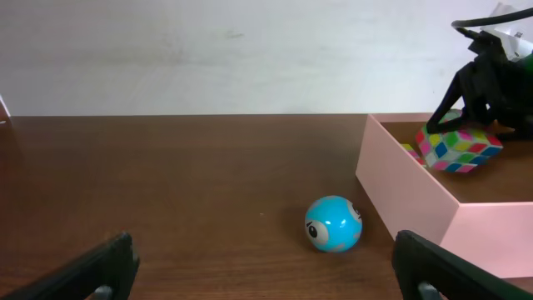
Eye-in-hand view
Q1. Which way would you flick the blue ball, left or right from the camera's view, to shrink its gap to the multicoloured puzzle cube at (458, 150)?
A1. right

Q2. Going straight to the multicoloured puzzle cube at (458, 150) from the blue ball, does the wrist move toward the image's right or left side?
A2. right

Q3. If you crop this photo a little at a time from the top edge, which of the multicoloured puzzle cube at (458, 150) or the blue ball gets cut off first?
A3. the multicoloured puzzle cube

